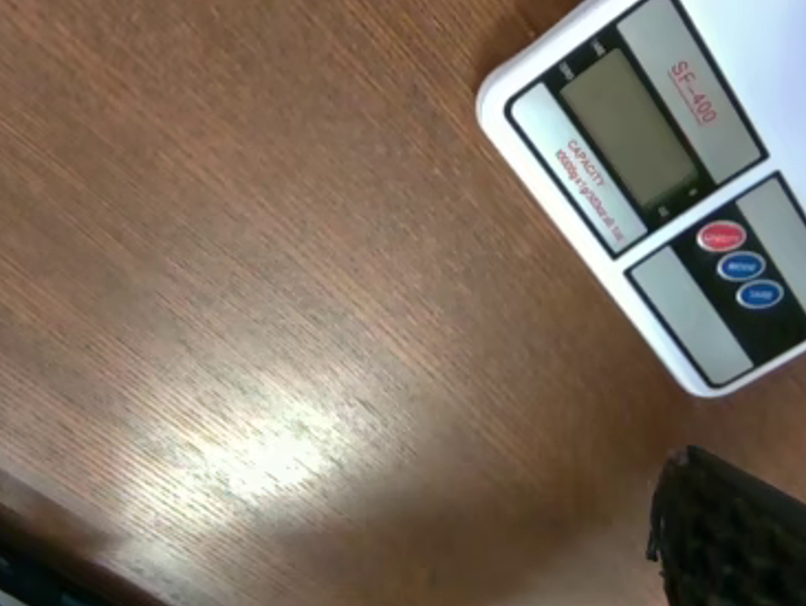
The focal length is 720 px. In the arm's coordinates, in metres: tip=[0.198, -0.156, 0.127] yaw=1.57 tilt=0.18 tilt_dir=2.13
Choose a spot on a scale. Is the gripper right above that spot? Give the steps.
Scale: pixel (758, 124)
Going straight down, the gripper lands at: (260, 178)
Offset right in the image ≈ 0.148 m
Offset up in the image ≈ 0.020 m
Image right, in the arm's axes = (cos(yaw), sin(yaw)) = (cos(1.57), sin(1.57)) = (0.001, 1.000)
Image up, in the arm's axes = (-sin(yaw), cos(yaw)) = (-1.000, 0.001)
Move = offset right · image right + offset up · image up = 0.148 · (0.001, 1.000) + 0.020 · (-1.000, 0.001) = (-0.020, 0.148) m
Goal = tip + move = (0.198, -0.156) + (-0.020, 0.148) = (0.178, -0.008) m
Length of the move = √((-0.020)² + 0.148²) = 0.149 m
Lined up (within 0.02 m)? 0.149 ≥ 0.02, so no
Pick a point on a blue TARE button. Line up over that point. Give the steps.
Blue TARE button: pixel (758, 294)
Going straight down, the gripper lands at: (260, 178)
Offset right in the image ≈ 0.166 m
Offset up in the image ≈ -0.040 m
Image right, in the arm's axes = (cos(yaw), sin(yaw)) = (cos(1.57), sin(1.57)) = (0.001, 1.000)
Image up, in the arm's axes = (-sin(yaw), cos(yaw)) = (-1.000, 0.001)
Move = offset right · image right + offset up · image up = 0.166 · (0.001, 1.000) + (-0.040) · (-1.000, 0.001) = (0.040, 0.166) m
Goal = tip + move = (0.198, -0.156) + (0.040, 0.166) = (0.238, 0.010) m
Length of the move = √(0.040² + 0.166²) = 0.171 m
Lined up already (within 0.02 m)? 0.171 ≥ 0.02, so no
